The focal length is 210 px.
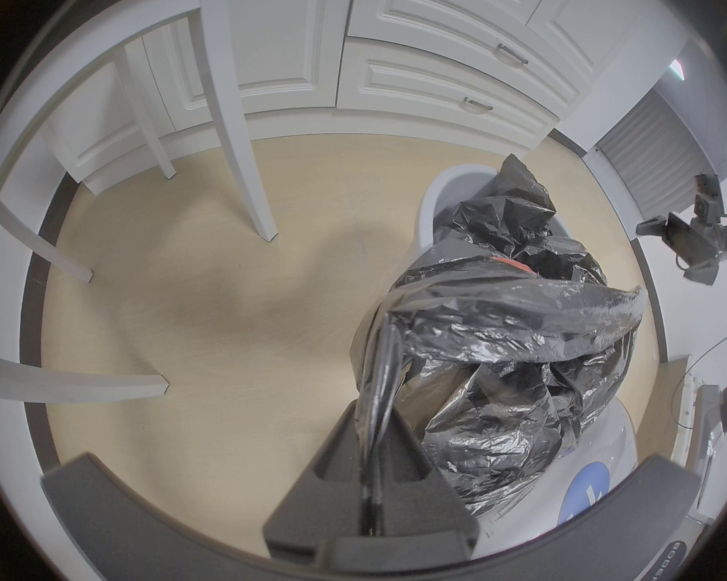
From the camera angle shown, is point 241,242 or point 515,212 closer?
point 515,212

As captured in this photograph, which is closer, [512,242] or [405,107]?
[512,242]

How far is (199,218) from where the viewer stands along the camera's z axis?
356 mm

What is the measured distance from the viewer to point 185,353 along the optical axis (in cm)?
27.8

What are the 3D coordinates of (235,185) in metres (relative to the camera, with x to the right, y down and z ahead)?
(-0.289, -0.238, 0.395)

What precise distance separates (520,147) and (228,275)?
3.423ft

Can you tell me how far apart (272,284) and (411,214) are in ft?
1.068

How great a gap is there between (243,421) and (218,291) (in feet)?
0.726

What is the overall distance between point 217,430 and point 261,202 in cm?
35.9

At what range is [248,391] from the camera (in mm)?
279

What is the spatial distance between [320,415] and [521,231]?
345 mm

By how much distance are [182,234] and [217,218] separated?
8.5 cm

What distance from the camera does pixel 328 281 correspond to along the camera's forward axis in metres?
0.360

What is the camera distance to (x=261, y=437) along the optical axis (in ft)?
0.828

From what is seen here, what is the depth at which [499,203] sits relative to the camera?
0.506ft

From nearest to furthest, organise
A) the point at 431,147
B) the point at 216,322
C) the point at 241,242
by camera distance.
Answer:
1. the point at 216,322
2. the point at 241,242
3. the point at 431,147

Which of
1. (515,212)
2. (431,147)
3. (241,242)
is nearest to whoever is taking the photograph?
(515,212)

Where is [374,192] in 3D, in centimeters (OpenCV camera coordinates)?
(2.3, -22.3, 44.5)

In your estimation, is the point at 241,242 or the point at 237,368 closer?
the point at 237,368

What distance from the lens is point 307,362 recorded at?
0.310 m

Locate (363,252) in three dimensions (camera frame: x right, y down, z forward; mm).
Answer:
(0, -73, 391)

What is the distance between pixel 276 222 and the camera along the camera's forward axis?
38.1 centimetres

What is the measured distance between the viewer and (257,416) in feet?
0.867
